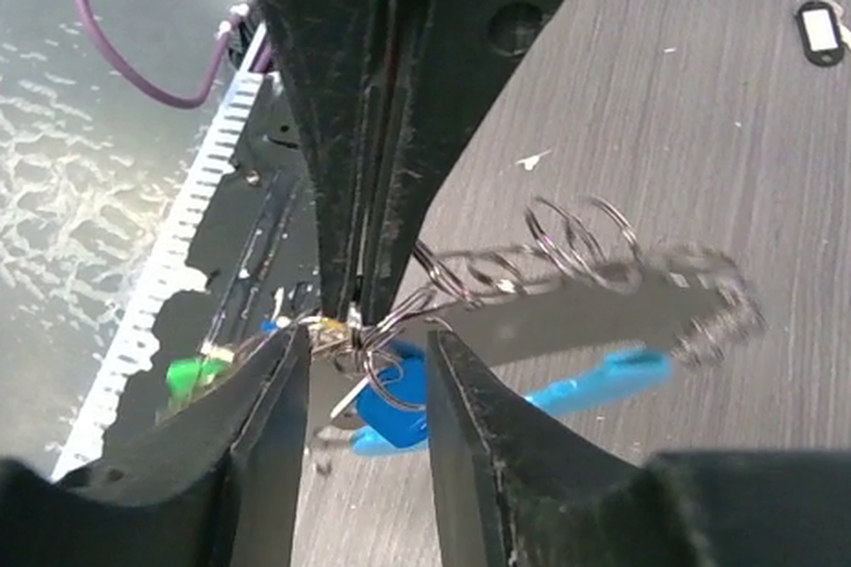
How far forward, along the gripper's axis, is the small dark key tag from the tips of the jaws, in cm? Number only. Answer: 32.2
